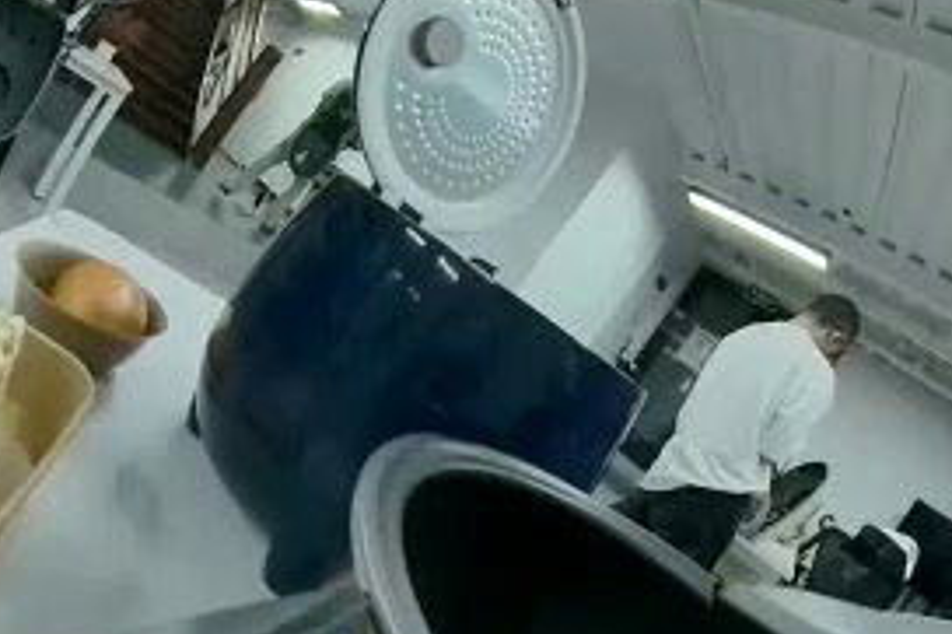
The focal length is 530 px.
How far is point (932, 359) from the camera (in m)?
4.066
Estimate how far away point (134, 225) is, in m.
2.581
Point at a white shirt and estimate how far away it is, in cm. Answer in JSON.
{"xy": [761, 425], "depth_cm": 133.9}
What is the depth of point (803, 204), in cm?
366.6
